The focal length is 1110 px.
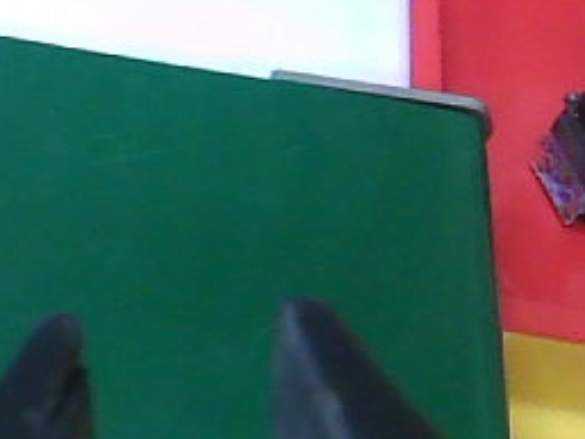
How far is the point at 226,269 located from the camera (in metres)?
0.335

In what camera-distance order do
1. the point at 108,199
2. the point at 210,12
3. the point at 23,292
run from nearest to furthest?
the point at 23,292 < the point at 108,199 < the point at 210,12

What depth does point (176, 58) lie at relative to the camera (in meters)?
0.469

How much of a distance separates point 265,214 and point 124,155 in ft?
0.160

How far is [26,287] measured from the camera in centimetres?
32.1

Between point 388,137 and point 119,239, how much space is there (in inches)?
3.83

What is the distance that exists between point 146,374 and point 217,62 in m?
0.193

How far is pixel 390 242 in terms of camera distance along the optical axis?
350 mm

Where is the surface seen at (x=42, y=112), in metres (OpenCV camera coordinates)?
(-0.081, -0.034, 0.355)

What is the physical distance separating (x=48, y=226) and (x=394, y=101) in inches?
4.95

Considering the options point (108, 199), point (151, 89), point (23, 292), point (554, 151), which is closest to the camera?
point (23, 292)

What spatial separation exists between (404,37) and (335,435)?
1.374 ft

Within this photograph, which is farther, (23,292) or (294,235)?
(294,235)

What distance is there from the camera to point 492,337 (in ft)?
1.107

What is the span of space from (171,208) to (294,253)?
0.131ft

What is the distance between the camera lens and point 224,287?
332 millimetres

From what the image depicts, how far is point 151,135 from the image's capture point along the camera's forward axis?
35.7 centimetres

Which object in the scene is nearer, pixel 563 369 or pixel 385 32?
pixel 563 369

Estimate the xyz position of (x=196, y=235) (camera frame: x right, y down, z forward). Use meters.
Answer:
(-0.029, 0.005, 0.340)

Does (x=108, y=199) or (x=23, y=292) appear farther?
(x=108, y=199)

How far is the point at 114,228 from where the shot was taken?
1.103 feet

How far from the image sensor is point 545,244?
441 millimetres

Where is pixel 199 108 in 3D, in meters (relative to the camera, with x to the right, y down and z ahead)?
(-0.031, -0.037, 0.366)
